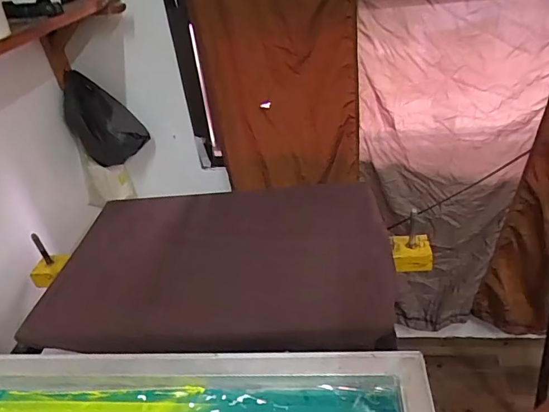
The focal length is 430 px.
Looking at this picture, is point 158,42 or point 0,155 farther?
point 158,42

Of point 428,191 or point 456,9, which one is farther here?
point 428,191

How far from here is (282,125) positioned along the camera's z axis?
46.35 inches

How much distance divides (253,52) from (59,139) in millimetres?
539

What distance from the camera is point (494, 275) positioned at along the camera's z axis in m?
1.318

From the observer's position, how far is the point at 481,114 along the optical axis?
3.487ft

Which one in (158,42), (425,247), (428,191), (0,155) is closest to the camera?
(425,247)

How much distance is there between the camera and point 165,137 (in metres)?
1.220

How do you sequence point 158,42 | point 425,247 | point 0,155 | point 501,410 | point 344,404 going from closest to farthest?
point 344,404, point 425,247, point 0,155, point 158,42, point 501,410

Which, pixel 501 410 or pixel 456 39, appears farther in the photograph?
pixel 501 410

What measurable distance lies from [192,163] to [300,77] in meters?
0.394

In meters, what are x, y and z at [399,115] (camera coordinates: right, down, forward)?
(0.318, -0.231, 1.099)

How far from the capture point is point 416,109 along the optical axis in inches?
42.93

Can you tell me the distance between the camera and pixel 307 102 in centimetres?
115.6

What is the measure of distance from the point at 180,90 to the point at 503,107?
81.0cm

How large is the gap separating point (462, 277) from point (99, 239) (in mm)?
1056

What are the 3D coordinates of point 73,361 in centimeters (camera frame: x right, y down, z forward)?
(-28.8, 22.3, 61.9)

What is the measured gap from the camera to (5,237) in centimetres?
92.3

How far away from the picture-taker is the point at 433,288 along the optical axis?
1.377 metres

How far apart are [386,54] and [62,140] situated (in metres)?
0.836

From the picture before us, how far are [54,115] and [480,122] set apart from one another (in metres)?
1.064

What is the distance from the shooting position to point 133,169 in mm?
1256

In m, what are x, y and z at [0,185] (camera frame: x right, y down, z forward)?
(-0.590, -0.045, 0.931)
